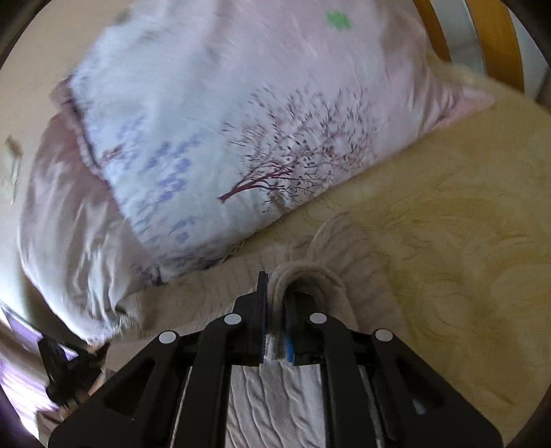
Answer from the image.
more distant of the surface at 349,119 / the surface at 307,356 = surface at 349,119
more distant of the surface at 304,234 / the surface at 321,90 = surface at 304,234
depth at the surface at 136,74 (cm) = 13.3
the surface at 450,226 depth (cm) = 11.3
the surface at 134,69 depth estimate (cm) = 13.2
